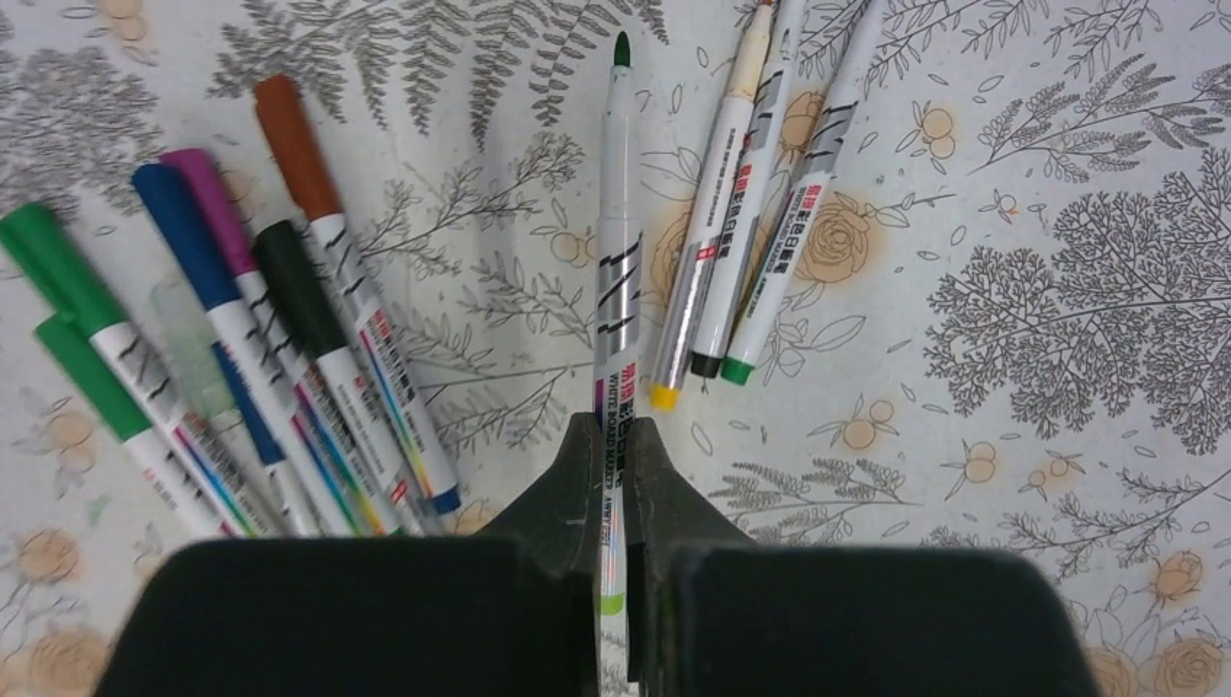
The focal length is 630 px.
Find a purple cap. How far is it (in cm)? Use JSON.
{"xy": [190, 160], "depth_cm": 18.1}
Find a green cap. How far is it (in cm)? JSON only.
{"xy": [66, 344], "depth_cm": 18.6}
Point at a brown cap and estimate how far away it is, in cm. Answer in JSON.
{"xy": [279, 108], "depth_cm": 18.1}
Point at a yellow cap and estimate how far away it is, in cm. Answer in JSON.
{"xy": [664, 395], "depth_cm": 20.2}
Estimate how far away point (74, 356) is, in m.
0.19
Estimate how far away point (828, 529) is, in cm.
22.2
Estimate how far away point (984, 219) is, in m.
0.21
